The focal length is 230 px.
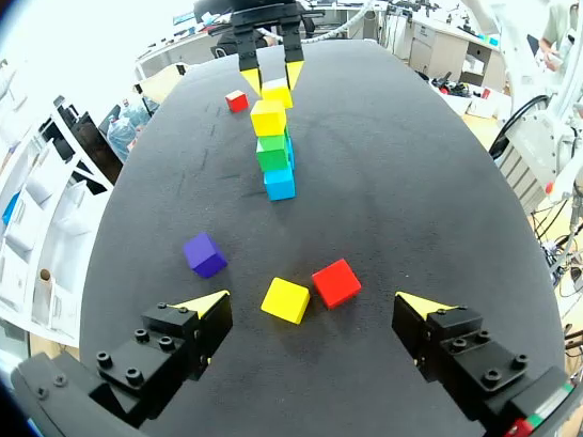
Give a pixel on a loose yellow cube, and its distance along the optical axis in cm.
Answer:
(285, 300), 17.4 cm

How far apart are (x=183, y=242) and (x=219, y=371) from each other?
0.153 m

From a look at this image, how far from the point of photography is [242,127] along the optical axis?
35.2 centimetres

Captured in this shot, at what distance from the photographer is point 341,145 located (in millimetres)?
297

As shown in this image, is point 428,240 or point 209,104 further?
point 209,104

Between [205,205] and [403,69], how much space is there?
556mm

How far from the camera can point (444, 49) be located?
114.4 centimetres

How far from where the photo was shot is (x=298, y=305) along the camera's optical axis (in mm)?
171

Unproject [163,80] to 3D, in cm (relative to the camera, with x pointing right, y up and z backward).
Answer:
(-95.0, 97.4, -120.8)

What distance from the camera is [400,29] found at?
1609 mm

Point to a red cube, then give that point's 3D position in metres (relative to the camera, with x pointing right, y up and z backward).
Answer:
[334,282], at (0.035, -0.053, -0.176)

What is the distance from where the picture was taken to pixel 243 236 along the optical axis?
242 mm

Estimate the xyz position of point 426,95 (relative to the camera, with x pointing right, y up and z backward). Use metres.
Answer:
(0.278, 0.260, -0.358)

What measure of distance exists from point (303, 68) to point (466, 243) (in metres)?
0.507

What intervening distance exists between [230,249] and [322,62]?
1.703ft

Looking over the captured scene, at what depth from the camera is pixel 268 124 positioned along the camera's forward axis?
8.57 inches

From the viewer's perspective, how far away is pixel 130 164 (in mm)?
363

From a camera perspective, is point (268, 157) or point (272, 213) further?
point (272, 213)

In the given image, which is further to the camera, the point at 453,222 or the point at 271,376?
the point at 453,222
